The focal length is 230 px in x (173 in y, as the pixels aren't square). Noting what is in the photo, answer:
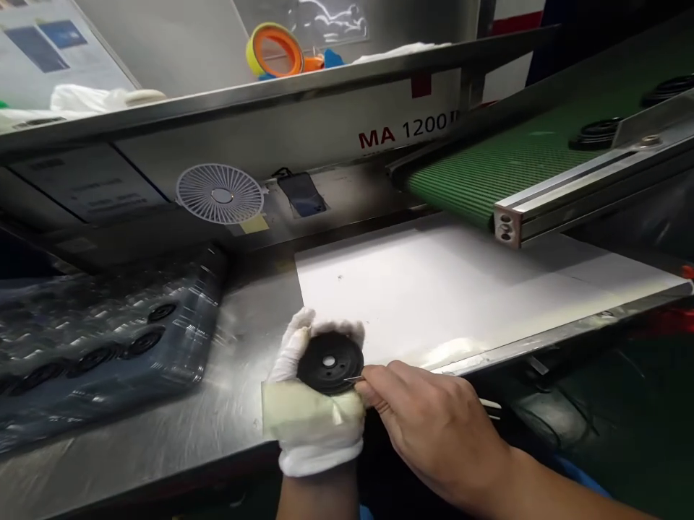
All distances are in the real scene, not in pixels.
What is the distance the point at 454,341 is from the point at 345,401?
0.650ft

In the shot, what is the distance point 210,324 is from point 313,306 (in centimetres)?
21.0

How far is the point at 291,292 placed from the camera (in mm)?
489

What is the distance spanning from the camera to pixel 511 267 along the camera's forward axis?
0.418m

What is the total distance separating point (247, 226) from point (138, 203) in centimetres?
27.6

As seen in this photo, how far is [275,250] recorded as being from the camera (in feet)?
2.967

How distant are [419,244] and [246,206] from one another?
1.307 ft

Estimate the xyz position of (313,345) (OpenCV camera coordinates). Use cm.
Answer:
(-3.4, 11.6, 23.6)

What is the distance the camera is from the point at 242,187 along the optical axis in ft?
1.453

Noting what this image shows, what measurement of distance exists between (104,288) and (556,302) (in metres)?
0.943

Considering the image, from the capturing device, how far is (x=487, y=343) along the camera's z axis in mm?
306

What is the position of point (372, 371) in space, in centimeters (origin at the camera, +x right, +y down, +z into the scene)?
(2.2, 12.7, 19.7)

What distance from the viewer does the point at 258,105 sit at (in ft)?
1.435

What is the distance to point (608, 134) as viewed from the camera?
0.262 meters

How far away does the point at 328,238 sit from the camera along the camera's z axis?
1082 millimetres

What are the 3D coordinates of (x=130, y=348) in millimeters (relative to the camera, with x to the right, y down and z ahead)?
(-336, 182, 363)

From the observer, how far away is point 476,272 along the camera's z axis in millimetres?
424

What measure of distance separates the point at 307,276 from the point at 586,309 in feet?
1.590
